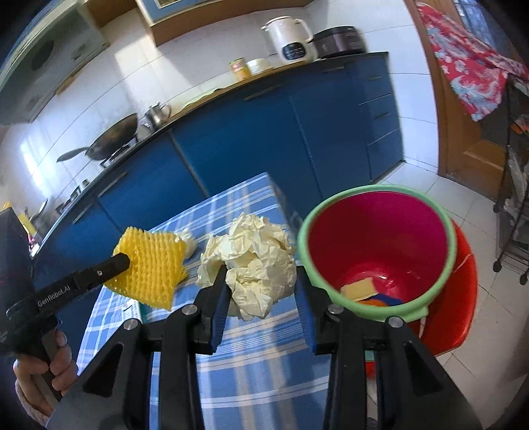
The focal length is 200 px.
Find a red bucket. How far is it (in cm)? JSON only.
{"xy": [374, 192], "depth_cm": 33.7}
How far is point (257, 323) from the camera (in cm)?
21.2
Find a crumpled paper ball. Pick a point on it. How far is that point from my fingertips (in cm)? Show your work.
Where the fingertips would meet: at (264, 275), depth ≈ 12.9 cm
Crumpled paper ball: at (255, 261), depth ≈ 10.6 cm
Forward = object depth − fingertip depth = 10.6 − 12.9 = -2.3 cm
Right of the fingertips ≈ -0.5 cm
Down from the fingertips ≈ -1.4 cm
Total distance = √(forward² + right² + down²) = √((-2.3)² + (-0.5)² + (-1.4)²) = 2.7 cm
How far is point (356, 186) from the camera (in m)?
1.059
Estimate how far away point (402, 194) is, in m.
0.300
